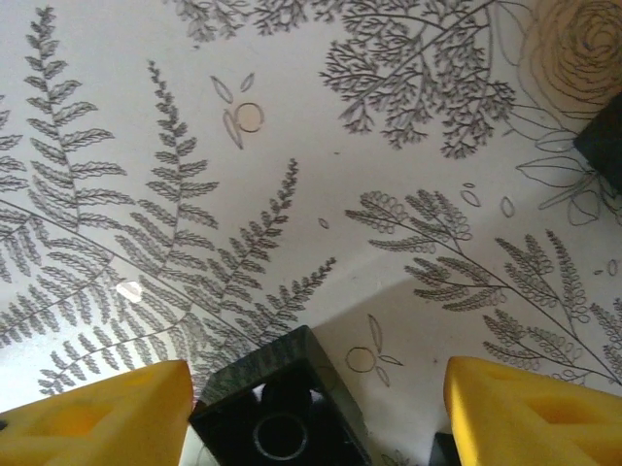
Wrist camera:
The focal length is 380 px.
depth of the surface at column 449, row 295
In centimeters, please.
Roughly 10.5 centimeters from the viewpoint.
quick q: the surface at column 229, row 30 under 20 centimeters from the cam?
Yep
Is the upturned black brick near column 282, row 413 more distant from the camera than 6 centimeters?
Yep
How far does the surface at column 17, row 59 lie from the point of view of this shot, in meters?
0.095 meters from the camera.
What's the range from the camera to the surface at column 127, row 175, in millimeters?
Maybe 100 millimeters.
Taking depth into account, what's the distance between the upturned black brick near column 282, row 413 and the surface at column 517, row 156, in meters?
My estimate is 0.087 meters.
